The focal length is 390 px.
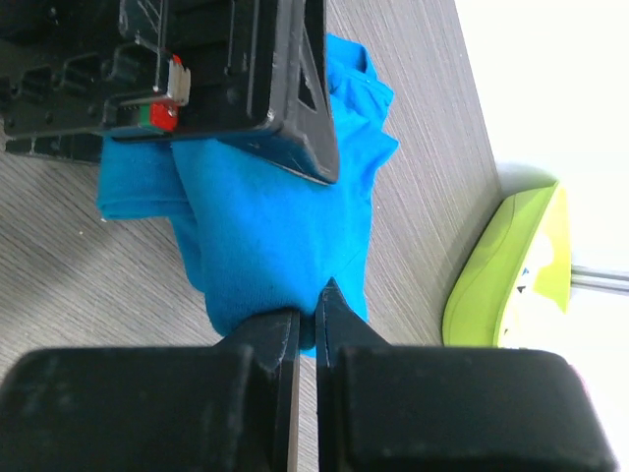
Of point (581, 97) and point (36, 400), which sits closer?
point (36, 400)

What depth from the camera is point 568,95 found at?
1.597 ft

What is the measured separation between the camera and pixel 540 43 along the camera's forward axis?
1.498ft

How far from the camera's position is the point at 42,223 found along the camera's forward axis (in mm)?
167

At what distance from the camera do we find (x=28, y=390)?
3.1 centimetres

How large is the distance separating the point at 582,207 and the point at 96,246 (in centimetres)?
68.0

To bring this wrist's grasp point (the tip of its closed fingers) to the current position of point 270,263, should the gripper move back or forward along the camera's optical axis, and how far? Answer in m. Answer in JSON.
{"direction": "back", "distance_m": 0.049}

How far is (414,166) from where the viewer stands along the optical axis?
15.75 inches

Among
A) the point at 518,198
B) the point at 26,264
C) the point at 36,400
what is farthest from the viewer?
the point at 518,198

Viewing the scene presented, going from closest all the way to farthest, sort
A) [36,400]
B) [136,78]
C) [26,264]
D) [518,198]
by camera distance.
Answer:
[36,400], [136,78], [26,264], [518,198]

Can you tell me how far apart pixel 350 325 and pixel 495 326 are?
0.380 meters

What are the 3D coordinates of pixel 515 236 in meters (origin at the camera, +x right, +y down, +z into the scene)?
(0.259, 0.001, 0.496)

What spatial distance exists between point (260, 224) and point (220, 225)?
0.011 m

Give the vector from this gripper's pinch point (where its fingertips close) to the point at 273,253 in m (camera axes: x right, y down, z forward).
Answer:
(-0.008, -0.013, -0.047)

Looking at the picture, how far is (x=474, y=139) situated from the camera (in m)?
0.510

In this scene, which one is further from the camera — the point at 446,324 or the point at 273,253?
the point at 446,324

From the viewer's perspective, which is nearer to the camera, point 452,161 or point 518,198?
point 452,161

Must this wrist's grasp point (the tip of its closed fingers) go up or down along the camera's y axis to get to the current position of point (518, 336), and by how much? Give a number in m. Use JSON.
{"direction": "down", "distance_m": 0.106}

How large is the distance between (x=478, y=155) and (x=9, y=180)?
0.513 meters

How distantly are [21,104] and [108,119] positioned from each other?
3.6 centimetres

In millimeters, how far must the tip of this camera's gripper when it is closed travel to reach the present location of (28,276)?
123

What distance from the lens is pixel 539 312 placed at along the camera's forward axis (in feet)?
1.545

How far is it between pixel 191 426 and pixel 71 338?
0.611ft

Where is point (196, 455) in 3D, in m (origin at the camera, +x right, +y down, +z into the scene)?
(-0.009, 0.016, 0.029)

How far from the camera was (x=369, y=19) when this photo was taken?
1.055 feet

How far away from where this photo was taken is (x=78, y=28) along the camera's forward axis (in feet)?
0.293

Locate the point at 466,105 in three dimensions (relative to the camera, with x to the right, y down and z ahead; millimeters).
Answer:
(189, -163, 482)
